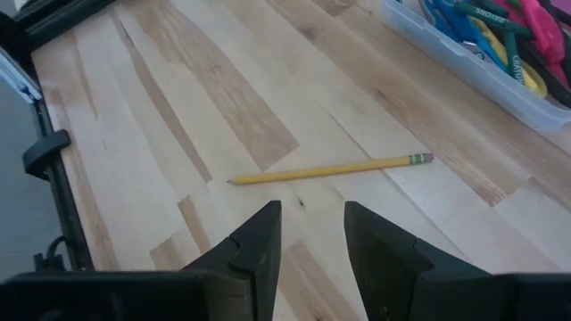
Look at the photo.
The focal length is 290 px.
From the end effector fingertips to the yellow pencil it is 18 cm.
